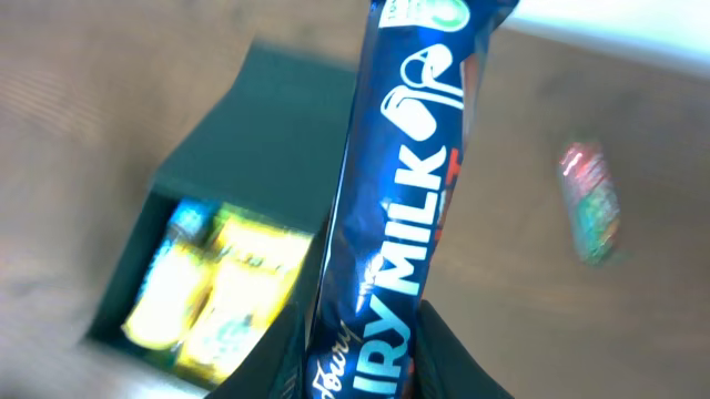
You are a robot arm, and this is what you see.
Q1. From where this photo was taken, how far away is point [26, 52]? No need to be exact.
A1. about 0.55 m

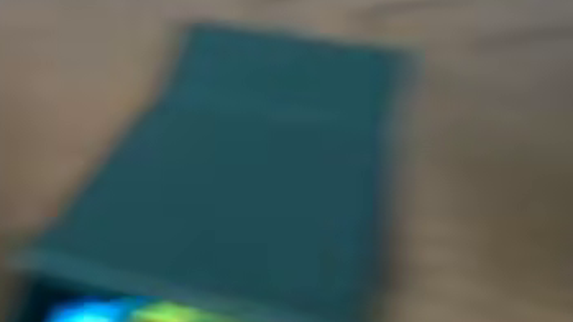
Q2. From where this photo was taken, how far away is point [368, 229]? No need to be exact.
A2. about 0.38 m

